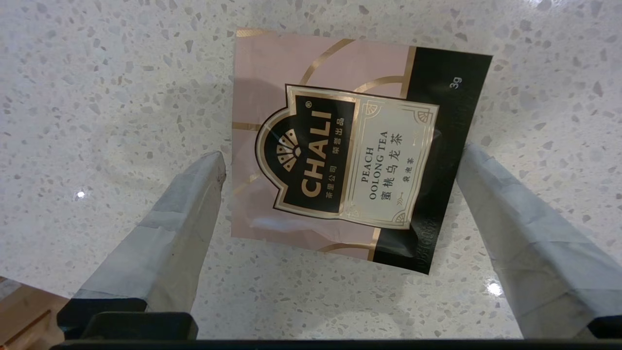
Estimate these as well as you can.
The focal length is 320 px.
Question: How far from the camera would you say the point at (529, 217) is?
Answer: 9.2 cm.

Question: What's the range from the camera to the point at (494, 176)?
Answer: 11.0 cm.

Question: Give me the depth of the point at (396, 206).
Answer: 13.0 cm.

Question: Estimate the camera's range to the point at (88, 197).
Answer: 16.5 cm.

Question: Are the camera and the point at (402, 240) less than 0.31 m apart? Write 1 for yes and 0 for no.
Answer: 1

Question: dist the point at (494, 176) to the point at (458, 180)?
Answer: 1.9 cm.

